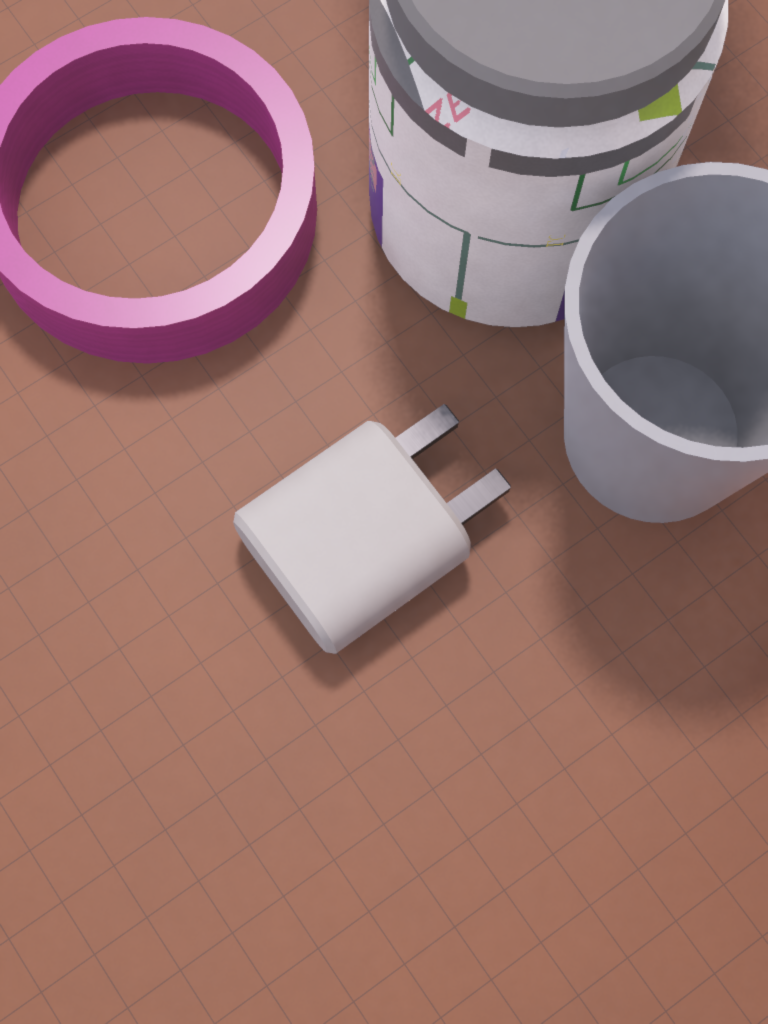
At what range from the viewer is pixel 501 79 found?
0.29m

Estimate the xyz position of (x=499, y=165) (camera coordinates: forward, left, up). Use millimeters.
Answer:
(316, -25, 75)

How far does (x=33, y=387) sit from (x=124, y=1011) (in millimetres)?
163

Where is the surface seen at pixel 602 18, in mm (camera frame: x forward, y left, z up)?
(296, -44, 100)

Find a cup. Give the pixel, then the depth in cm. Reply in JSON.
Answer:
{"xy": [670, 343], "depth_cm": 38.8}

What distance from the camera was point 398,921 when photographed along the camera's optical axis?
35.7 centimetres

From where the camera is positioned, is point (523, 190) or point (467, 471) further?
point (467, 471)

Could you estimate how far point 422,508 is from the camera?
0.36 m

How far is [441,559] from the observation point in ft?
1.19

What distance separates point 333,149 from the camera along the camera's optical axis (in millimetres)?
416

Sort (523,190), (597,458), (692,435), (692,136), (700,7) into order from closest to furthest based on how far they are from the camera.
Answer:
(700,7)
(523,190)
(597,458)
(692,435)
(692,136)

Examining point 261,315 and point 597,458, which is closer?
point 597,458

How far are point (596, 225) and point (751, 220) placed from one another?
4.1 centimetres

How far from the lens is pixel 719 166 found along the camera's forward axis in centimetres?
32.3

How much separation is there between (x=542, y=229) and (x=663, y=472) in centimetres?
6.4

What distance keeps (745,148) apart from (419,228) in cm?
11.4

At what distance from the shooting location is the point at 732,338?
374 millimetres

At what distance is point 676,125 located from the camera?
319 mm
